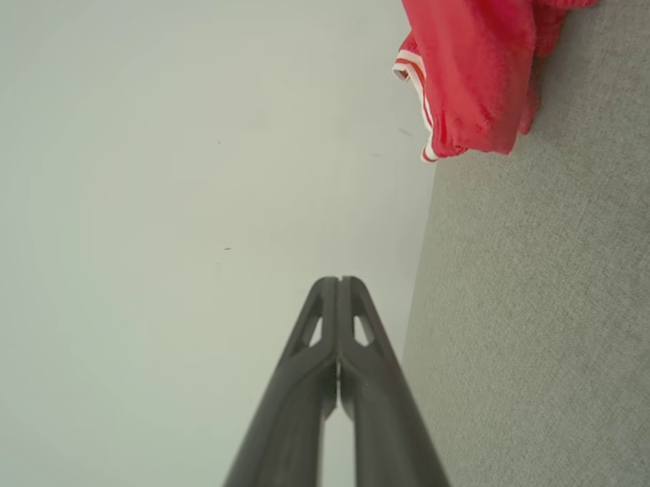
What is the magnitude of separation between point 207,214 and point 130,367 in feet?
0.898

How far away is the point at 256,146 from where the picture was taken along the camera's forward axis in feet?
1.733

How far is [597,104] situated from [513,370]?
137 mm

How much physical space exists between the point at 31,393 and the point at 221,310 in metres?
0.321

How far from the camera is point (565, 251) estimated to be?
185 mm

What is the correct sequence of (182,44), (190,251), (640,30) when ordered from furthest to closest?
(190,251) → (182,44) → (640,30)

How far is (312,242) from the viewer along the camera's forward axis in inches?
23.13

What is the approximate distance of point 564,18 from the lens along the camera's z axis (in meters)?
0.183

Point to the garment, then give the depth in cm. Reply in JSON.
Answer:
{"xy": [479, 40], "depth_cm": 16.5}

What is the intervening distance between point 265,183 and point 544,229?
39.7cm

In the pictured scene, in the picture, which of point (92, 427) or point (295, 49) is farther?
point (92, 427)

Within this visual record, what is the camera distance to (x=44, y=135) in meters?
0.507

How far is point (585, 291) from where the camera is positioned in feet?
0.565

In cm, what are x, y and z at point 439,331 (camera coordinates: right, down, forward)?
(9.0, 7.0, 33.9)

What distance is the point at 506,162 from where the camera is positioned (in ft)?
0.766

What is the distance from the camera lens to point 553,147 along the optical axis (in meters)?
0.193

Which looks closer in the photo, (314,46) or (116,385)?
(314,46)

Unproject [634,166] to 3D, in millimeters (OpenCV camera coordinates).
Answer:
(110, -27, 148)
